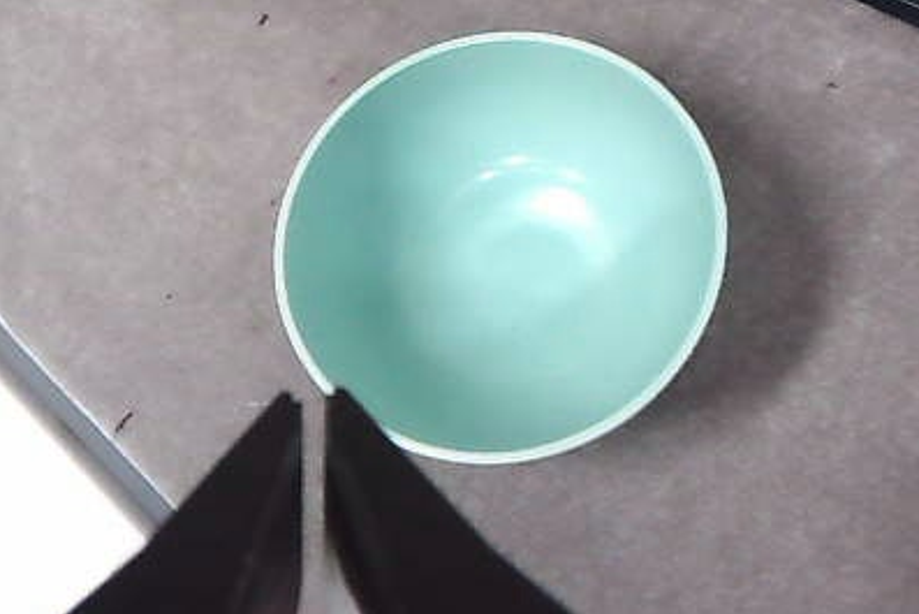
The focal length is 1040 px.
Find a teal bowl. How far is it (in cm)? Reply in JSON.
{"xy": [503, 230], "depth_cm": 33.0}
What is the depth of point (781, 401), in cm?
28.5
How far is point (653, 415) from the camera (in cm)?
29.7
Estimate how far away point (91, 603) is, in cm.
7.9
